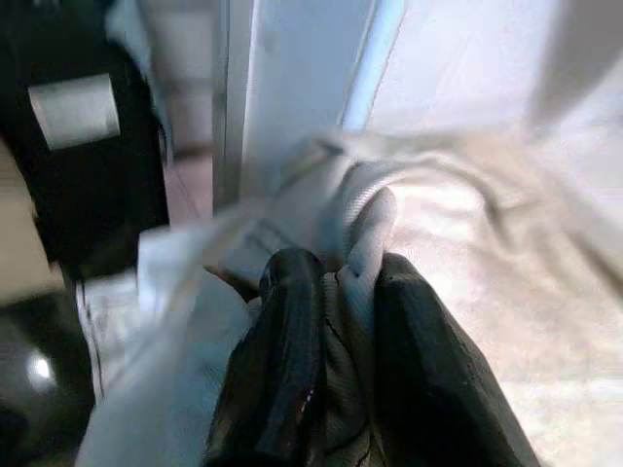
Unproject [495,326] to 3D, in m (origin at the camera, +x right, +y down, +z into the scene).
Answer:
(0.056, 0.030, 0.120)

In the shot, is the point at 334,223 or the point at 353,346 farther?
the point at 334,223

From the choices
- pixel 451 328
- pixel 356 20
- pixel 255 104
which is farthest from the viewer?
pixel 255 104

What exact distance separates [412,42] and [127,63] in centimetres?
26.4

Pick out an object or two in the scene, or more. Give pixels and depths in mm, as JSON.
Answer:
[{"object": "grey-white garment", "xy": [365, 223], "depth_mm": 92}]

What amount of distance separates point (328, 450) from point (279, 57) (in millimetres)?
278

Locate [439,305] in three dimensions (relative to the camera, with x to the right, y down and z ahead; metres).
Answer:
(0.022, 0.013, 0.068)

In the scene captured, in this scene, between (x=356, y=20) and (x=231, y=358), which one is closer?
(x=231, y=358)

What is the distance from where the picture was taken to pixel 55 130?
1.171 feet

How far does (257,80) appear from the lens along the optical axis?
332mm

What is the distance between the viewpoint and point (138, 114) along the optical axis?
39.1 centimetres

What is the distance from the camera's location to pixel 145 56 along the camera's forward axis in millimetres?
356

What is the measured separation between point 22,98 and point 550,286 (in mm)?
393

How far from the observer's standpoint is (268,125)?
0.34m

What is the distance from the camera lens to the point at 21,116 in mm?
333

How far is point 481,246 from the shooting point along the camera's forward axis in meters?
0.13

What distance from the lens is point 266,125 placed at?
348 millimetres

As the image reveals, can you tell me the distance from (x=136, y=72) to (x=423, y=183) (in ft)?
1.10
